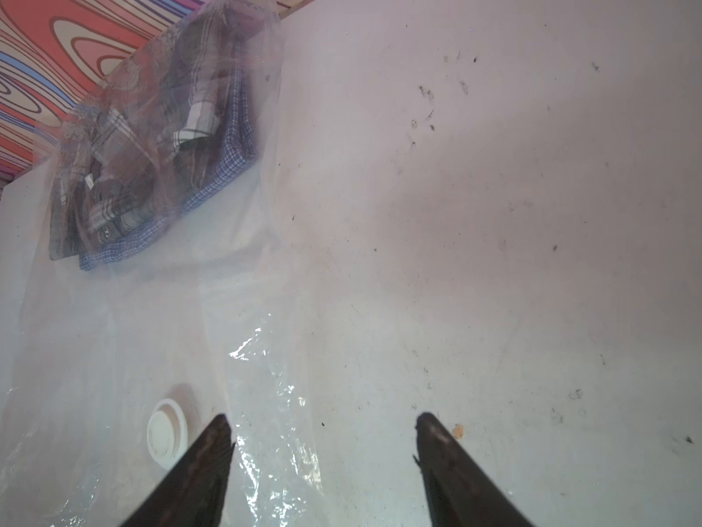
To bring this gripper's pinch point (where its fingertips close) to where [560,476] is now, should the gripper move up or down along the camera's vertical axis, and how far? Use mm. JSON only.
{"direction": "down", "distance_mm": 53}

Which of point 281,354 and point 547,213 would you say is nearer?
point 547,213

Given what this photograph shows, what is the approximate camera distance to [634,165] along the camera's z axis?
18.5cm

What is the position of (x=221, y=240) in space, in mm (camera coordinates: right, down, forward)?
(-129, -21, 283)

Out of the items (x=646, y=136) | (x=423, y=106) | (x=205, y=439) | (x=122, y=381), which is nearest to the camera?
(x=205, y=439)

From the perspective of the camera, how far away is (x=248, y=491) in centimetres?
21.9

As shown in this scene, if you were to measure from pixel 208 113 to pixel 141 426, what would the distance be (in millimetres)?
292

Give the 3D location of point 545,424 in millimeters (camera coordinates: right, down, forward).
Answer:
(105, 82, 171)

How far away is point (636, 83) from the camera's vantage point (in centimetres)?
19.6

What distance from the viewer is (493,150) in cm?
21.5

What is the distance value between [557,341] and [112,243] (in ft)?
1.388

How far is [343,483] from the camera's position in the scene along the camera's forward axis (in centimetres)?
19.8

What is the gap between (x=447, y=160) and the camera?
0.225 metres

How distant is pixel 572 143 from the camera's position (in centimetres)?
19.9

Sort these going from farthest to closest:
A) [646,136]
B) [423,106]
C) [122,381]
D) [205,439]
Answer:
[122,381]
[423,106]
[646,136]
[205,439]

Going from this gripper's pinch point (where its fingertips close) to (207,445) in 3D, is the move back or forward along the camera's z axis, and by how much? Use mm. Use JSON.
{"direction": "back", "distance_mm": 21}

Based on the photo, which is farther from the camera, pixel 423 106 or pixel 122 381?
pixel 122 381

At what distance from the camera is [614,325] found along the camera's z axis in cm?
17.1

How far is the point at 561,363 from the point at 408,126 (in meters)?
0.183

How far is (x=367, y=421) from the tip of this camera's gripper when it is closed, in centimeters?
11.9

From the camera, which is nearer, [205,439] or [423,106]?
[205,439]

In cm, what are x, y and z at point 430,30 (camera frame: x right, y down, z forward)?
(6.6, -18.5, 25.8)

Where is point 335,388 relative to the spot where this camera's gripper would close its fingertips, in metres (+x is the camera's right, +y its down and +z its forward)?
(-0.004, 0.033, 0.119)

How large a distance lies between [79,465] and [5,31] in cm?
49.6

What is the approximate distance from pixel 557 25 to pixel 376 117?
0.440ft

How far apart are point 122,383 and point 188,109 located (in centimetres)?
27.4

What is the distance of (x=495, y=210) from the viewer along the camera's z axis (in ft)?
0.674
